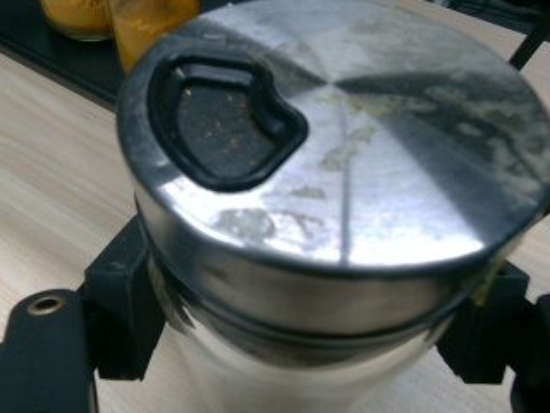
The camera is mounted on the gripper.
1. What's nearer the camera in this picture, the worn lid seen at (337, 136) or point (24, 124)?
The worn lid seen at (337, 136)
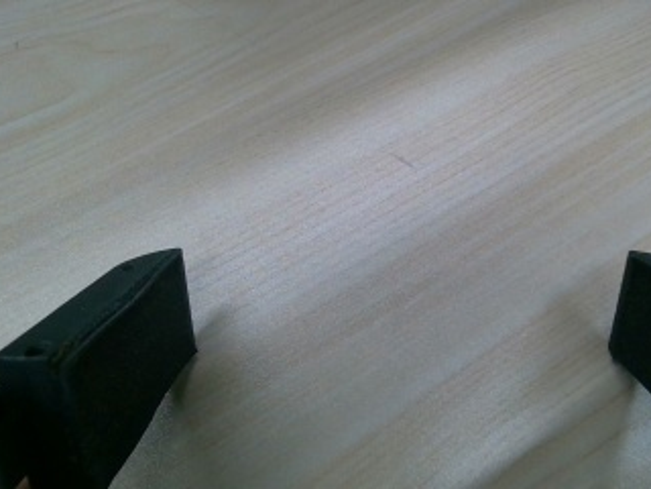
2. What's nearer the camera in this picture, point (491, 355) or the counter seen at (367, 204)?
Point (491, 355)
